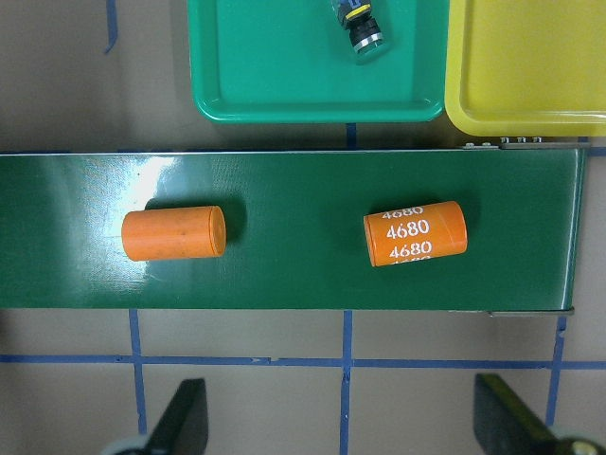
How far is the orange cylinder at (430, 231) from where the fingertips are? Tell me briefly.

Looks like 0.243m.

